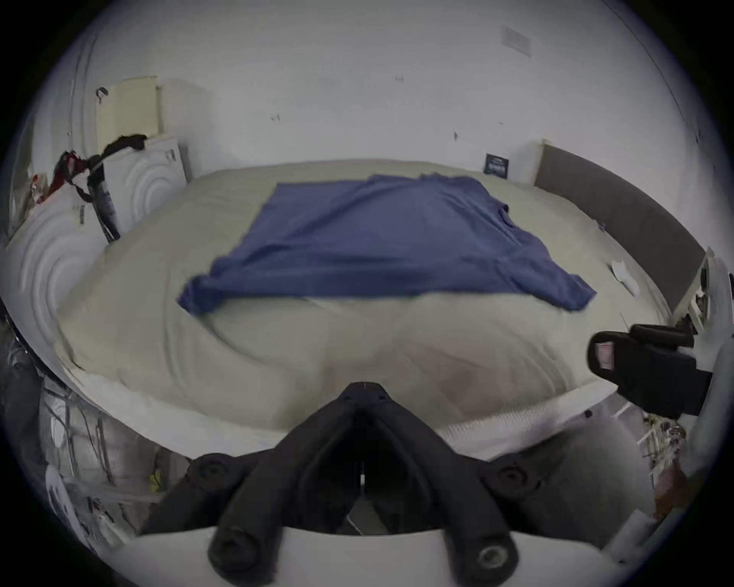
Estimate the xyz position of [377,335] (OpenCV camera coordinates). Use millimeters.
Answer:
(9, 40, 207)

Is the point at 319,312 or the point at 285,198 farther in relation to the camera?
the point at 285,198

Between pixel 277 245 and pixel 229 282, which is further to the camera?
pixel 277 245

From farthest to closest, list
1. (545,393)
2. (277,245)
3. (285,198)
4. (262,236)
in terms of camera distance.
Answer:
(285,198) > (262,236) > (277,245) > (545,393)

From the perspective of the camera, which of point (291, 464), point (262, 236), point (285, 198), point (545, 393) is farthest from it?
point (285, 198)

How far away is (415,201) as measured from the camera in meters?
0.46

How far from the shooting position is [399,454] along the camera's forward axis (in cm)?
6.1

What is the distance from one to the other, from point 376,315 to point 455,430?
5.32 inches

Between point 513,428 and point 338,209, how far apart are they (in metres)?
0.41

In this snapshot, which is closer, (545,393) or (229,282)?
(545,393)

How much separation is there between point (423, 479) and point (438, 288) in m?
0.22

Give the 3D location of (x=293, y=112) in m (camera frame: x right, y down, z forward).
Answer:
(-0.377, -0.933, 0.808)

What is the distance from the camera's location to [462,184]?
563mm

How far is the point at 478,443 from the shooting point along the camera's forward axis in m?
0.12

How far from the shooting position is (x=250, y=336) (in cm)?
19.8

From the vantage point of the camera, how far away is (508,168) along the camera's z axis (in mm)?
1009

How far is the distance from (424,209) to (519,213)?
0.35 m

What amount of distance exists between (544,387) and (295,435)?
0.24m

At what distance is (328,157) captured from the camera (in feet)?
3.27

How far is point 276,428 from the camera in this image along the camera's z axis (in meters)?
0.14

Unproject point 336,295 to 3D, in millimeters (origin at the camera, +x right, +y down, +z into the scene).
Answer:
(-35, 1, 241)

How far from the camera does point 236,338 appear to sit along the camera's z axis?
19.5 cm
